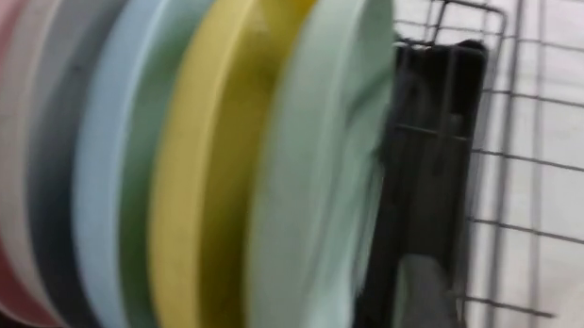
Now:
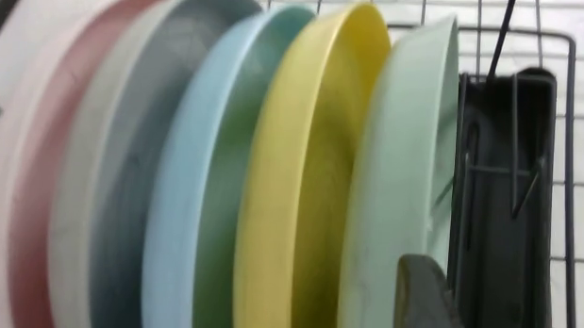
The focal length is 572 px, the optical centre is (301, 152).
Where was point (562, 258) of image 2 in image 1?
[477, 216]
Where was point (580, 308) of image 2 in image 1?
[487, 261]
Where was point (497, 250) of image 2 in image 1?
[419, 203]
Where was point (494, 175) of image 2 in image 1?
[426, 136]
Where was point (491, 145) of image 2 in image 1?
[426, 109]
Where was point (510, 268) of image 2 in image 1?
[429, 220]
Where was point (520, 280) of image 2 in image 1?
[436, 231]
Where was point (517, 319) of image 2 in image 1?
hidden
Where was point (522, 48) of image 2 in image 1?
[468, 22]
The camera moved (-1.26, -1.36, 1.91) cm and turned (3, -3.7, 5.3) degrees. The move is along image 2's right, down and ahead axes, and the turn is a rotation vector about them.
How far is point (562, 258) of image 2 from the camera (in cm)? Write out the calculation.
In image 1: (477, 216)
Lens distortion: small
Corrected for the turn = (477, 216) rotated by (-3, 3.7, -5.3) degrees = (526, 229)
Shift in x = 526 - 562 = -36 px
Pixels from centre = 526 - 301 = 225 px
Depth = (focal length * move right - pixels from centre * move ahead) / shift = (572 * (-1.26) - 225 * 1.91) / (-36) = (-720.72 - 429.75) / (-36) = -1150.47 / (-36) = 32.0 cm
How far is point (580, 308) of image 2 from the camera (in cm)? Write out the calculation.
In image 1: (487, 261)
Lens distortion: small
Corrected for the turn = (487, 261) rotated by (-3, 3.7, -5.3) degrees = (542, 275)
Shift in x = 542 - 580 = -38 px
Pixels from centre = 542 - 301 = 241 px
Depth = (focal length * move right - pixels from centre * move ahead) / shift = (572 * (-1.26) - 241 * 1.91) / (-38) = (-720.72 - 460.31) / (-38) = -1181.03 / (-38) = 31.1 cm
